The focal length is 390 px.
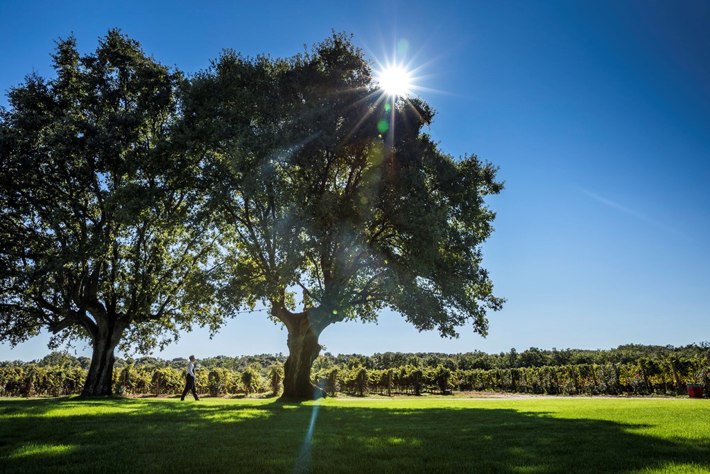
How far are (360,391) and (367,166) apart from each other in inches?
1007

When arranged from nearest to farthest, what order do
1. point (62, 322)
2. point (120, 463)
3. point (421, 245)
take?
point (120, 463) → point (421, 245) → point (62, 322)

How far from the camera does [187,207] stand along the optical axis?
20.0 metres

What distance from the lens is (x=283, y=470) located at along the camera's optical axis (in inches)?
182

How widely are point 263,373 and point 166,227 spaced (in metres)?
38.1

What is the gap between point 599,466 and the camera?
498 cm

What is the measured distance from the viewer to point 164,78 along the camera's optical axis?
23266 mm

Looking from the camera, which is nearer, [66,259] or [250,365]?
[66,259]

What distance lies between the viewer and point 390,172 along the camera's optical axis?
61.3ft

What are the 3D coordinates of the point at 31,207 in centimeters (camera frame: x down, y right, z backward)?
(-154, -1674, -1994)

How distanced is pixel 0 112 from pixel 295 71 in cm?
1592

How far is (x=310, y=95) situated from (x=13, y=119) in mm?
14803

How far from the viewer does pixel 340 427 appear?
330 inches

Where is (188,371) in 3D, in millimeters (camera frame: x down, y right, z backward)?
(6492, -8014, -18594)

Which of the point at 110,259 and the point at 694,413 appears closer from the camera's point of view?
the point at 694,413

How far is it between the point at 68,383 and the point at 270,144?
3637 cm

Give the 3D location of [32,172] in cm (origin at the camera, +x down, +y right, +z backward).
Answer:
(-315, -1574, -1883)

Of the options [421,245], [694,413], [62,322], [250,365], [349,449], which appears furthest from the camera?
[250,365]

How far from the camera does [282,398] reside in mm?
21219

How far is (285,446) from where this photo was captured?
605 cm

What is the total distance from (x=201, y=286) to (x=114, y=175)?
795 cm

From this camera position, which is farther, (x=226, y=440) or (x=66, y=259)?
(x=66, y=259)

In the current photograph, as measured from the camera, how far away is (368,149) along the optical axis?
19.8m
